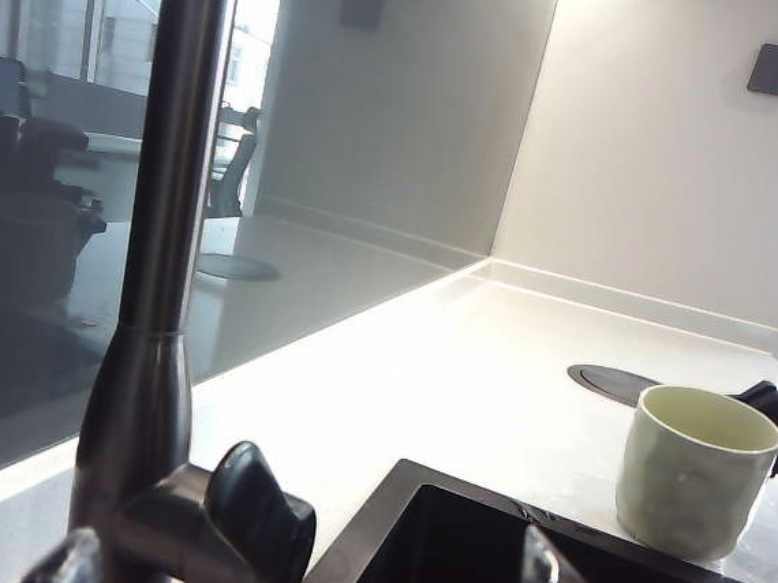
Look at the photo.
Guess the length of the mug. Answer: 12.3 cm
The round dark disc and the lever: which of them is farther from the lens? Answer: the round dark disc
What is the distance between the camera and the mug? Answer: 41.2 cm
